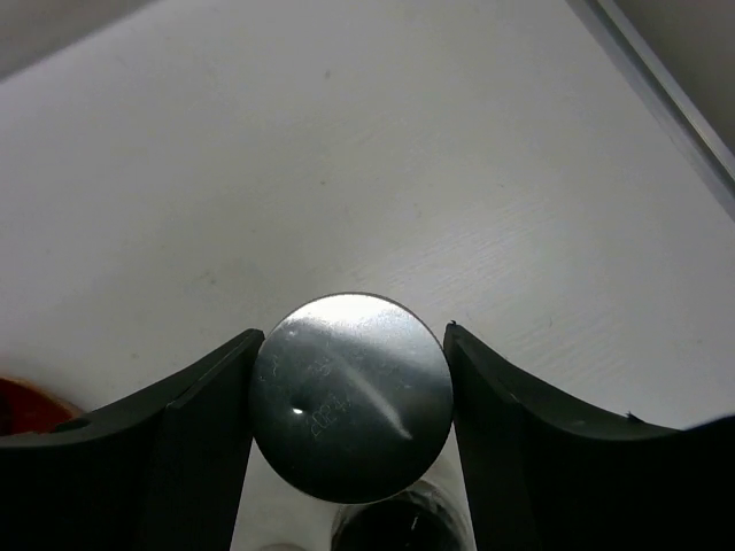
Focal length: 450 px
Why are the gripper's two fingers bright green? The gripper's fingers aren't green; they are black.
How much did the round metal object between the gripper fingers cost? The photo can't show what the round metal object cost.
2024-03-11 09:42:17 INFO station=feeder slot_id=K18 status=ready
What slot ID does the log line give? K18
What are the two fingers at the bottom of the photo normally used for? Gripping and holding objects
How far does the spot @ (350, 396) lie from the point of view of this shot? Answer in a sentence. The distance from the camera to the spot @ (350, 396) comes out to 4.3in.
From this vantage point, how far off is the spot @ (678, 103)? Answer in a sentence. The picture puts the spot @ (678, 103) at a depth of 12.4in.
